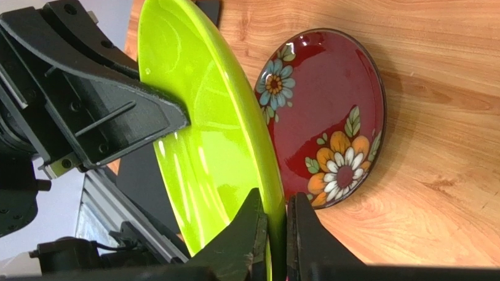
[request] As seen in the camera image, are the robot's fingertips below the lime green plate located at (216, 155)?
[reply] Yes.
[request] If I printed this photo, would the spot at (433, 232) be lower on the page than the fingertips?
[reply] Yes.
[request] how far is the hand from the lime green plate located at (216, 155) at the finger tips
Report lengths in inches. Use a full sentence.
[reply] From the fingertips, the distance to the lime green plate located at (216, 155) comes to 2.5 in.
